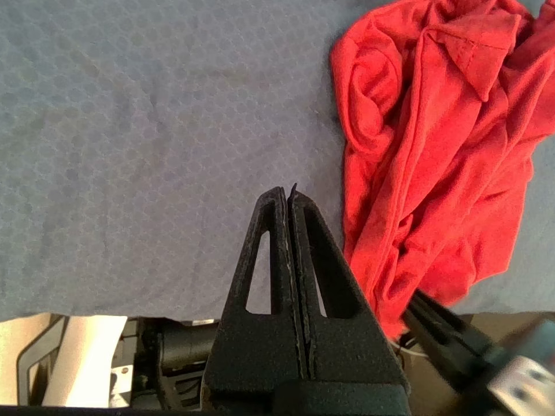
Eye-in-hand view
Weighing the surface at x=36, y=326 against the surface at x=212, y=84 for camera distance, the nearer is the surface at x=212, y=84.
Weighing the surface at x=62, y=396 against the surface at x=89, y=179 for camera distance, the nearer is the surface at x=89, y=179.
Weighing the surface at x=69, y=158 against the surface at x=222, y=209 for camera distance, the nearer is the surface at x=69, y=158.
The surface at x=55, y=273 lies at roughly 207mm from the camera.
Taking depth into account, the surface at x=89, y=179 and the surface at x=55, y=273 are 62mm apart.
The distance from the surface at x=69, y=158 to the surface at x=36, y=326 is 551mm.
